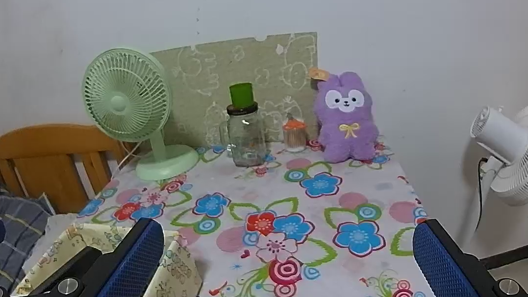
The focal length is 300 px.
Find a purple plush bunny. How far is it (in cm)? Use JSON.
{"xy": [346, 118], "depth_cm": 66.2}
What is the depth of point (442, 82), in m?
0.74
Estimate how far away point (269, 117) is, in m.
0.80
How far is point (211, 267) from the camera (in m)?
0.40
